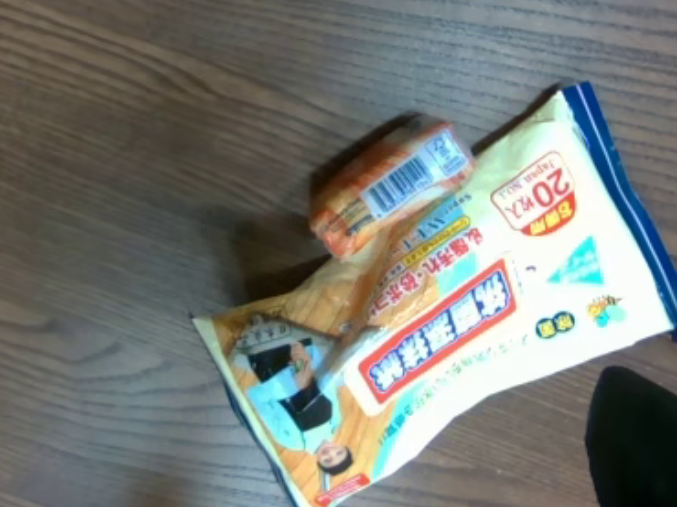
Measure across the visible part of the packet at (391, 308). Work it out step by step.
Actual size ≈ 21.5 cm
Edges: (230, 392), (628, 186)
Apparent size = √((628 - 230)² + (392 - 186)²) = 448 px
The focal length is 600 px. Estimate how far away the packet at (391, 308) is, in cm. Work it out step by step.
Distance = focal length × actual size / apparent size = 600 × 21.5 / 448 = 28.8 cm
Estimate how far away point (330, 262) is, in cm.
30.1
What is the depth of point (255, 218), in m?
0.314
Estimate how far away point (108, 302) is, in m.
0.329
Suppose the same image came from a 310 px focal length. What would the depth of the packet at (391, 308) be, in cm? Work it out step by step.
Distance = focal length × actual size / apparent size = 310 × 21.5 / 448 = 14.9 cm
